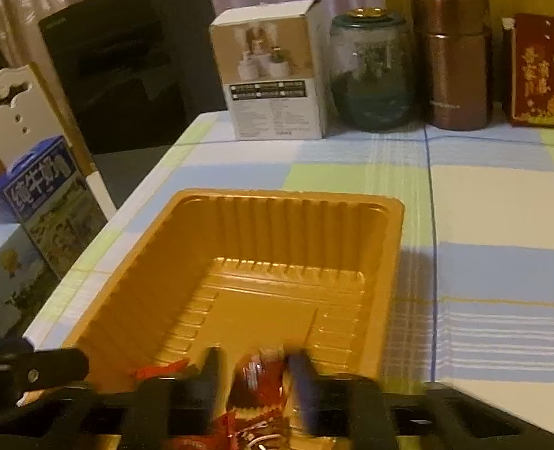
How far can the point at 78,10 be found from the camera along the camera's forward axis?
72.4 centimetres

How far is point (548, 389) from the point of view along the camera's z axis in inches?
9.15

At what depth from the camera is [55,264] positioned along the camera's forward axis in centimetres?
82.6

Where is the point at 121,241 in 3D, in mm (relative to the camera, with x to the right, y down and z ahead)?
(-183, 18, 468)

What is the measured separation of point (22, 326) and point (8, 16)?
171.8cm

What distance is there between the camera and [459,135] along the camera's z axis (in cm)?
53.3

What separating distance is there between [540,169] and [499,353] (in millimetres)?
285

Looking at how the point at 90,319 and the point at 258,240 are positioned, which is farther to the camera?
the point at 258,240

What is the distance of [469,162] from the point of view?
0.47 m

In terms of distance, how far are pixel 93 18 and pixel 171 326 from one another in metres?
0.71

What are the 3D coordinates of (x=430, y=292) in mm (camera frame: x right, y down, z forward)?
(129, 55, 331)

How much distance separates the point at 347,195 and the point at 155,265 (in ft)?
0.57

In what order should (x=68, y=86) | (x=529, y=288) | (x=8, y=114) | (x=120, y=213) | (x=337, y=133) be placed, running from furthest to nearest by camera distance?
(x=8, y=114), (x=68, y=86), (x=337, y=133), (x=120, y=213), (x=529, y=288)

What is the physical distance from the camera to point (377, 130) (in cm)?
57.1

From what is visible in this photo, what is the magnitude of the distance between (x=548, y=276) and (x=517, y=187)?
0.14 meters

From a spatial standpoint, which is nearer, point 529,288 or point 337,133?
point 529,288

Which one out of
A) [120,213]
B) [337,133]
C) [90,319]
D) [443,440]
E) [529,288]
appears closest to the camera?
[443,440]

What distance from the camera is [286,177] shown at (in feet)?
1.69

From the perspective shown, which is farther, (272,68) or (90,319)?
(272,68)

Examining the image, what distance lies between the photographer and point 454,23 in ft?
1.52

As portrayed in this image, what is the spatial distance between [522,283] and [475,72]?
1.047ft

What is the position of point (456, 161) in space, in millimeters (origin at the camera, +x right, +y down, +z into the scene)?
(224, -83, 483)

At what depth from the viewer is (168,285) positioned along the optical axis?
0.35 meters
